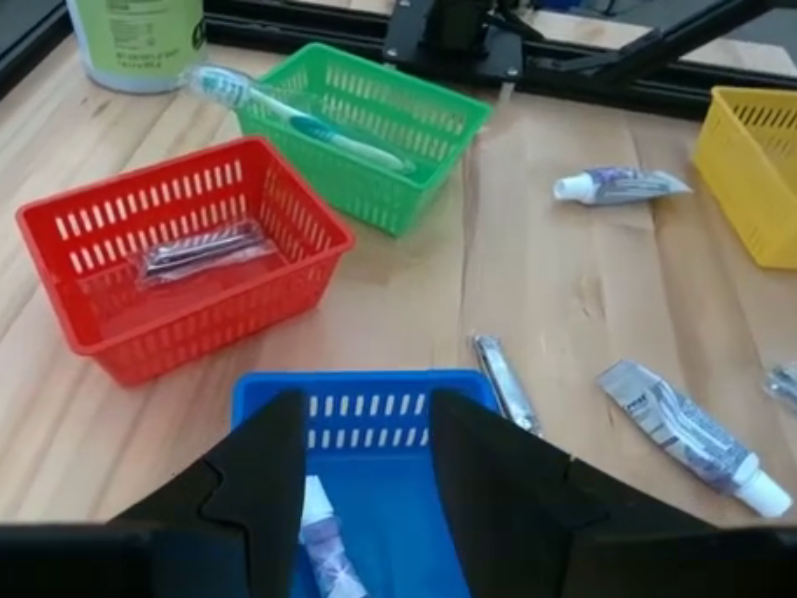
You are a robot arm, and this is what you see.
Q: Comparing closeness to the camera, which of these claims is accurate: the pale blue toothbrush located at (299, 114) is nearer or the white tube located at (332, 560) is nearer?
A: The white tube is nearer
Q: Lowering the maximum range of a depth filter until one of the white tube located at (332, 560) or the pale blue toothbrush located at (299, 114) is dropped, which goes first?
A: The pale blue toothbrush
